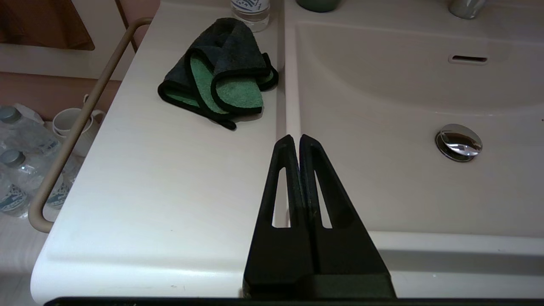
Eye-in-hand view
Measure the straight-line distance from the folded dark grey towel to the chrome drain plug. ~393 millimetres
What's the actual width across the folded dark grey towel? ~130 millimetres
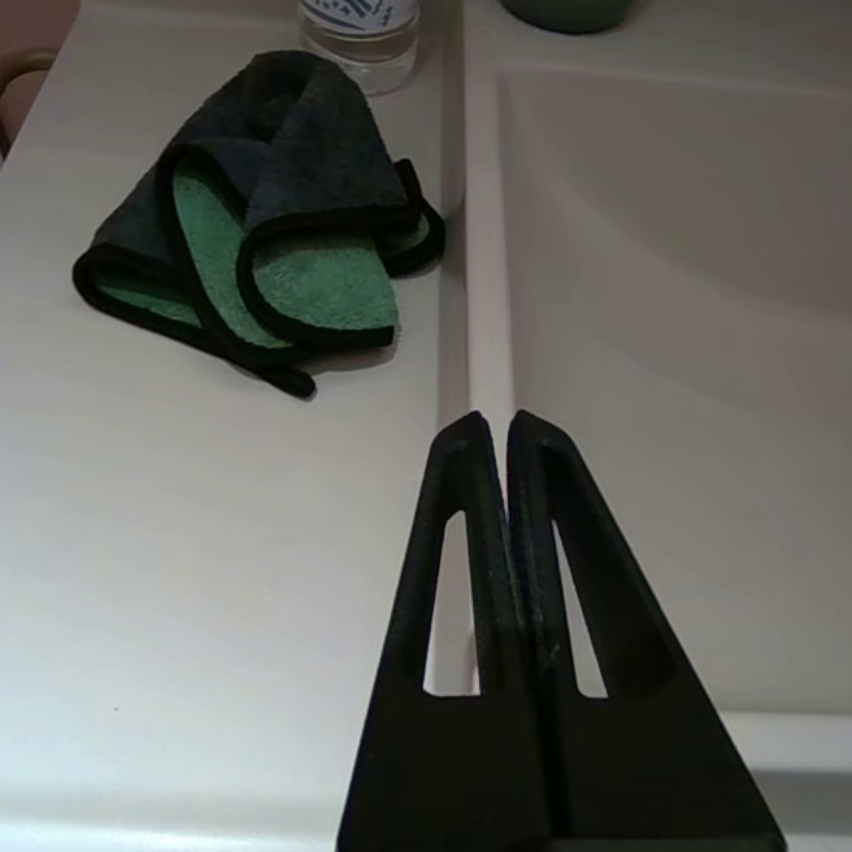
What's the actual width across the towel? ~130 millimetres
